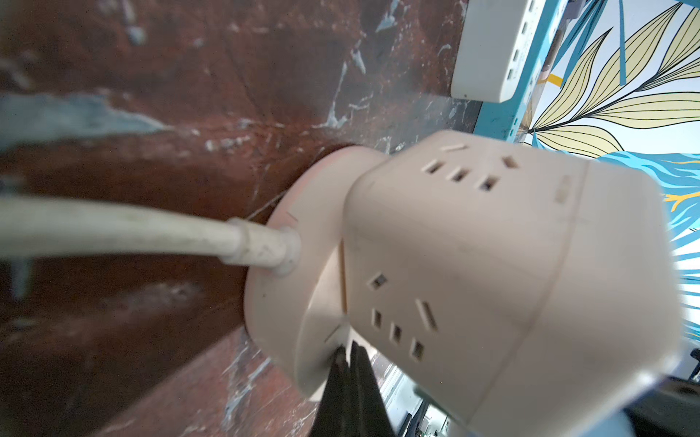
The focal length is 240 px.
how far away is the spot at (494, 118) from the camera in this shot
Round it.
0.23m
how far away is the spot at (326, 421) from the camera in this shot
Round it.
0.06m
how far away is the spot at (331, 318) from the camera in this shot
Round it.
0.08m
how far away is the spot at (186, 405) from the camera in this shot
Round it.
0.08m
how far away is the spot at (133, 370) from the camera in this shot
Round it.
0.07m
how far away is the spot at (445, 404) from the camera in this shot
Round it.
0.07m
